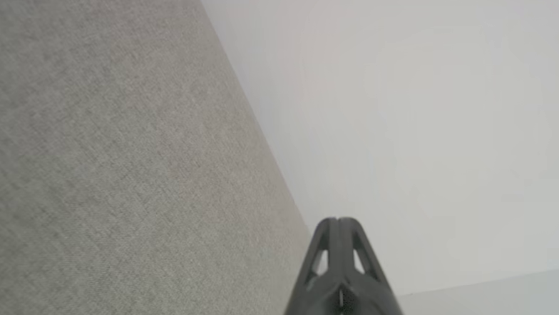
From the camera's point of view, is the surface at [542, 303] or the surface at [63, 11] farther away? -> surface at [542, 303]
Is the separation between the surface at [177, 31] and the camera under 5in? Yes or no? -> no
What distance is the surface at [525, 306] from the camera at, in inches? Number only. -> 26.1
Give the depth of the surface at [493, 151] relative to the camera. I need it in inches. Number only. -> 20.9
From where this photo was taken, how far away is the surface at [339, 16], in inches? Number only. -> 19.4
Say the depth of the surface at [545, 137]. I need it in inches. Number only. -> 19.2
